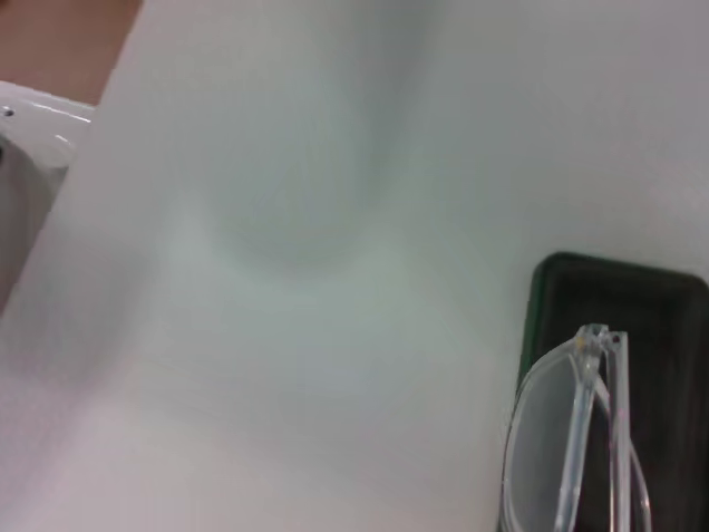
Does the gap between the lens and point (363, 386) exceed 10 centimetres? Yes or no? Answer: yes
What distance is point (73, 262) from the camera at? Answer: 27.1 centimetres
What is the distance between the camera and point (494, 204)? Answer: 27.5 centimetres
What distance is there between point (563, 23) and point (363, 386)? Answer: 17.4 centimetres
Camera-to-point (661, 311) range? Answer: 26.1 centimetres
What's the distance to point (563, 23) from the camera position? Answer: 28.9 centimetres
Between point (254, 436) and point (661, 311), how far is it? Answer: 16.3 centimetres
